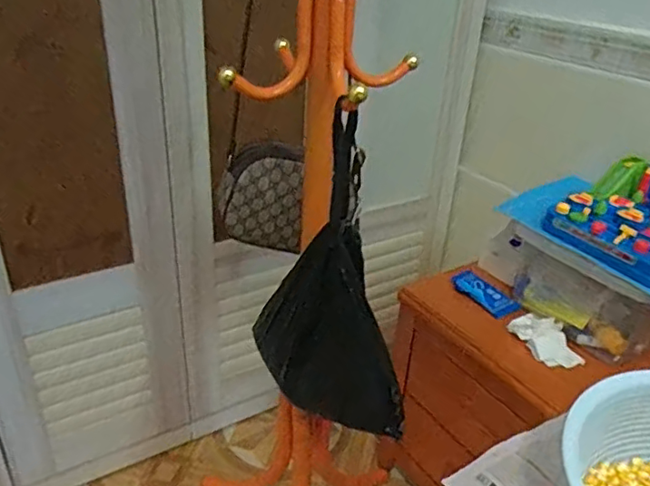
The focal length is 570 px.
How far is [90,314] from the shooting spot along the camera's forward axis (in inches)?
42.78

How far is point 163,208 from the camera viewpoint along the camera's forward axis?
1059 millimetres

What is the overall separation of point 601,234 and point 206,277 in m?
0.749

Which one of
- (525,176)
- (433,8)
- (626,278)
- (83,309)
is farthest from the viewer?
(525,176)

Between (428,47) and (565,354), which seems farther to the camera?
(428,47)

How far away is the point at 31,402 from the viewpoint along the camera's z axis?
1117 mm

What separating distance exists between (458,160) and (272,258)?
1.736 ft

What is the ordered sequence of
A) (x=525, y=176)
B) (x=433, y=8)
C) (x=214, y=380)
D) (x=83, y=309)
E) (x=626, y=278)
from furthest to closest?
(x=525, y=176)
(x=214, y=380)
(x=433, y=8)
(x=83, y=309)
(x=626, y=278)

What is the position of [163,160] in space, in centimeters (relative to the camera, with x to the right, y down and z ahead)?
(-28.3, -14.4, 100.1)

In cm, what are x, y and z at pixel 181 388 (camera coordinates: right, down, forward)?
(-32.2, 32.6, 127.3)

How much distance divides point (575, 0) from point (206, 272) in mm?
1017

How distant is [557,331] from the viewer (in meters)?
0.921

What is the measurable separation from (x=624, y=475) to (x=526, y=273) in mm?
509

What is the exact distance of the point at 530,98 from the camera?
1390mm

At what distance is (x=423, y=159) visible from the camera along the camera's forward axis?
1.360 m

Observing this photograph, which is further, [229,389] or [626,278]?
[229,389]

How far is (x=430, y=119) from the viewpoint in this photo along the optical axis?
1.318 metres

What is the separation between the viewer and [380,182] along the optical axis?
52.14 inches

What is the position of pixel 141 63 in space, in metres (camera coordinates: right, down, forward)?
(-0.288, -0.283, 0.893)

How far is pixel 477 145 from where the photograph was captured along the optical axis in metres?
1.412

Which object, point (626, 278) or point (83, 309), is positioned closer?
point (626, 278)

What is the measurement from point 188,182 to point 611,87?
1.036 meters

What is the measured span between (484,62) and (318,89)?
2.476 ft
